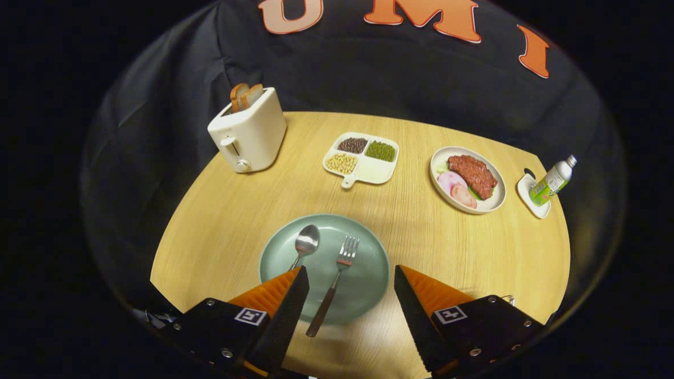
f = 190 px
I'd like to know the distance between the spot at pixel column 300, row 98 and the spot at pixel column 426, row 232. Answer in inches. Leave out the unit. 29.9
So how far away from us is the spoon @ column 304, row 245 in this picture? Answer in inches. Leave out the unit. 11.4
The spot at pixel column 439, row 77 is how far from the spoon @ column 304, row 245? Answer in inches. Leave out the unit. 25.5
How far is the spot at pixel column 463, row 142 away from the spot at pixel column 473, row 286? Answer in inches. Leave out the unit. 18.6
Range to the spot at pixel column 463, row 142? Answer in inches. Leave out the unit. 18.5
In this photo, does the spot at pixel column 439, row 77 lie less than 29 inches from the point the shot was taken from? yes
